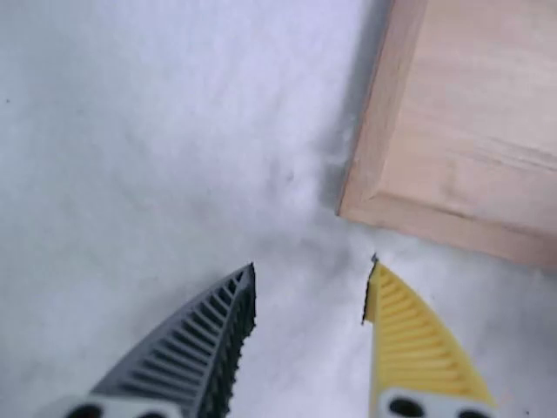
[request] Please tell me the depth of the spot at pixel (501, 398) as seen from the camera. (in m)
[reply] 0.132 metres
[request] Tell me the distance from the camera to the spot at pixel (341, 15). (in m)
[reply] 0.124 metres
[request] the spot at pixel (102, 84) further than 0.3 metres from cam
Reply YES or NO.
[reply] NO
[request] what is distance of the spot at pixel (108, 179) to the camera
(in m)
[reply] 0.131 metres
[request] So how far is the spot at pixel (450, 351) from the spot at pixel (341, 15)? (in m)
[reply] 0.101 metres
